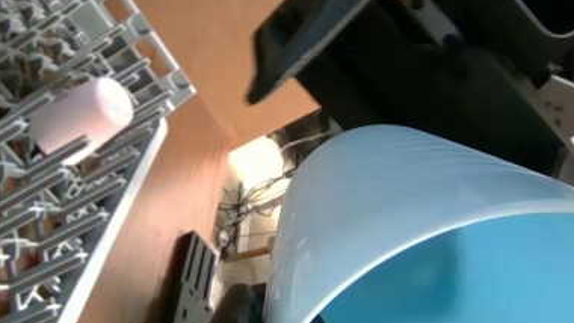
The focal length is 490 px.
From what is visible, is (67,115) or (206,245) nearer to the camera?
(67,115)

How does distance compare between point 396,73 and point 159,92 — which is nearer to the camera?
point 396,73

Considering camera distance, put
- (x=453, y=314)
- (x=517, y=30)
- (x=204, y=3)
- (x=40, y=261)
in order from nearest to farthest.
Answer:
(x=453, y=314), (x=517, y=30), (x=40, y=261), (x=204, y=3)

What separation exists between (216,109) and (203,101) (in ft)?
0.10

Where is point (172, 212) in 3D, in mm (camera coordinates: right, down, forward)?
(-168, 73, 717)

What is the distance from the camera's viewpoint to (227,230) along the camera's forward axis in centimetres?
273.6

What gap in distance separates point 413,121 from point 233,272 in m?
2.48

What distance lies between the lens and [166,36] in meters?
0.91

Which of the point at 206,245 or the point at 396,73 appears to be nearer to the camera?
the point at 396,73

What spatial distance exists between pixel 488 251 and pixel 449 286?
1.5 cm

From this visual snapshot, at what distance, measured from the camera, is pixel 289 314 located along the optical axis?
69 millimetres

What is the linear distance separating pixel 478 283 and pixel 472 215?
6.9cm

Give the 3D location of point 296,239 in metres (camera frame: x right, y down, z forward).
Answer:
(0.002, 0.014, 0.087)

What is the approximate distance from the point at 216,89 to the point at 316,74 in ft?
2.58

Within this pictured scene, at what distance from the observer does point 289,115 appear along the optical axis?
100.4 centimetres

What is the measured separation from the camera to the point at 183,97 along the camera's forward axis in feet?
2.30

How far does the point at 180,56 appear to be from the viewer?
93.1cm

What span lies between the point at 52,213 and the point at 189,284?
0.713 feet

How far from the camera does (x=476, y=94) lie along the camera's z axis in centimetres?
18.8

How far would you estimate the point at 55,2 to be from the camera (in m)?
0.61

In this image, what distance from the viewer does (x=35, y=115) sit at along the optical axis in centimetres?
48.6

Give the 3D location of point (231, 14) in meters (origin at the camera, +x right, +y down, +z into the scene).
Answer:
(-0.102, -0.272, 0.887)

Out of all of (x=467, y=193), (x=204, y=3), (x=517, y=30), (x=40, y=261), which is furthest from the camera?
(x=204, y=3)
